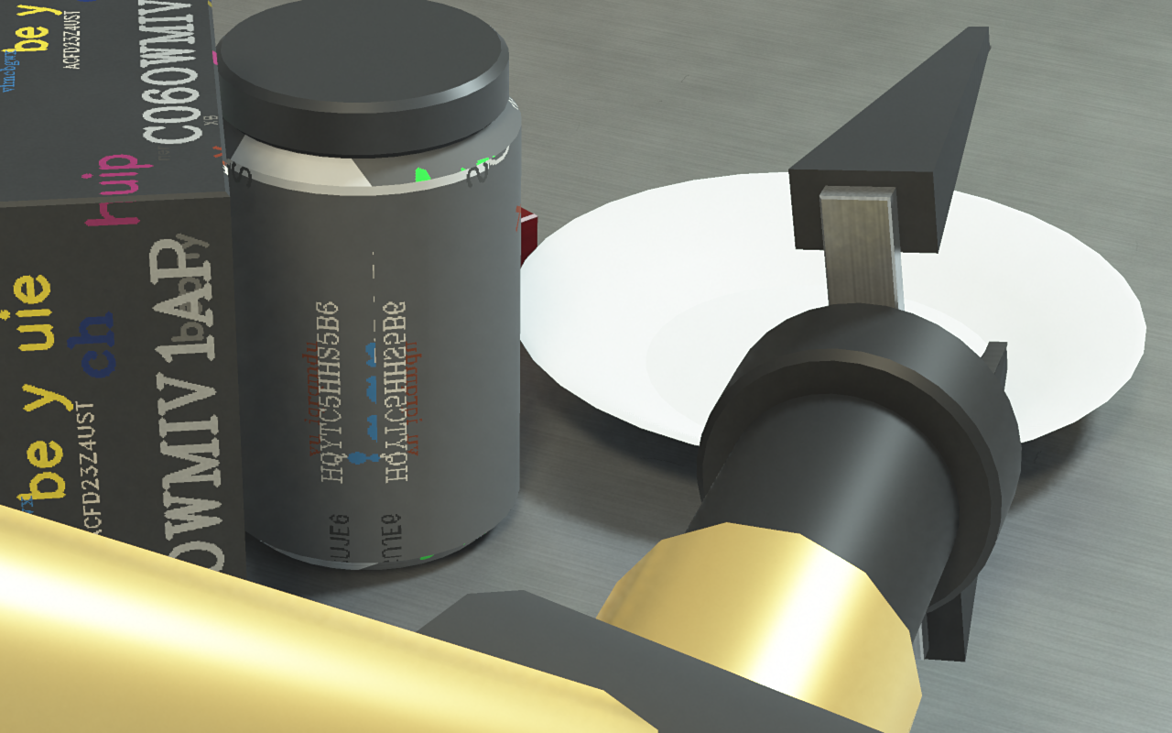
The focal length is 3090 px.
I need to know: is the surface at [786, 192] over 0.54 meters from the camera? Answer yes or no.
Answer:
Yes
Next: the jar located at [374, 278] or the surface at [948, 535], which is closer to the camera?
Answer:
surface at [948, 535]
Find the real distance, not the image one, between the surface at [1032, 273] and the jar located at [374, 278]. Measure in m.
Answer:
0.254
